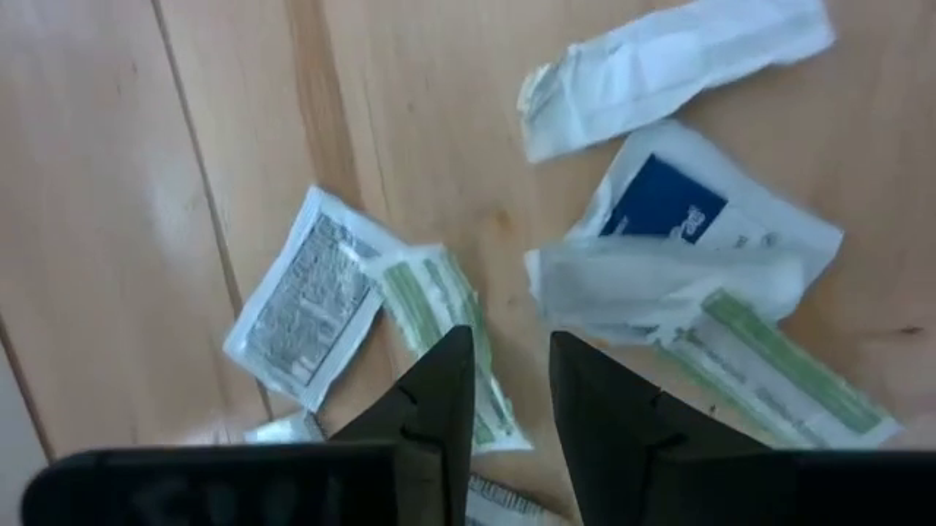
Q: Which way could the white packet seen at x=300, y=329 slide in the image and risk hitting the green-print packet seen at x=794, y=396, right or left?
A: Right
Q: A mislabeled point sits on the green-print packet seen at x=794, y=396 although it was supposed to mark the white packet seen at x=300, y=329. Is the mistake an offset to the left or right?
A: Right
